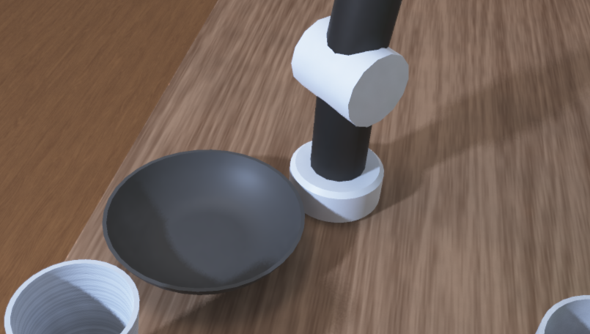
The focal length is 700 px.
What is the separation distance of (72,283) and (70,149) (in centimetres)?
157.4

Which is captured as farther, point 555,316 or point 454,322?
point 454,322

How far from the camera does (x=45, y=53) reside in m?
2.26

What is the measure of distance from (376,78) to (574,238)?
0.773 ft

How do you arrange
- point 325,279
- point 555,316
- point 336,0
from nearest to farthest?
1. point 555,316
2. point 336,0
3. point 325,279

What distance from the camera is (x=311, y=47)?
0.52 meters

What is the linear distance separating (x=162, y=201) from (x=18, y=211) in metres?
1.28

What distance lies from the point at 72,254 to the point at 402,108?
1.173 ft

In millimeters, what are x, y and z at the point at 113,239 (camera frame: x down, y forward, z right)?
(54, 520, -135)

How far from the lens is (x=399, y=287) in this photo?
537mm

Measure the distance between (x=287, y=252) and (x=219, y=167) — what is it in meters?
0.12

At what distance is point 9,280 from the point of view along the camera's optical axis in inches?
61.31

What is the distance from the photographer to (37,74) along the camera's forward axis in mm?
2172

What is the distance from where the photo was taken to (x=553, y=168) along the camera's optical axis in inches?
25.90

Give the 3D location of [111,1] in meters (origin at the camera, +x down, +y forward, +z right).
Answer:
(-0.607, 2.554, -0.670)

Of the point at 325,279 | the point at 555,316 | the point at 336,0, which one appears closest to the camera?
the point at 555,316

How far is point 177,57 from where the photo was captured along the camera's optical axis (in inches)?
90.26

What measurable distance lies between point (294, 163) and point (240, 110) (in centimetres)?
13.4

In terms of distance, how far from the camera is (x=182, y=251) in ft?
1.79

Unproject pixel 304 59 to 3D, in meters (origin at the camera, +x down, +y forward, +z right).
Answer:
(-0.080, 0.522, 0.007)

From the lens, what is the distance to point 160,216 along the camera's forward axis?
0.57 metres
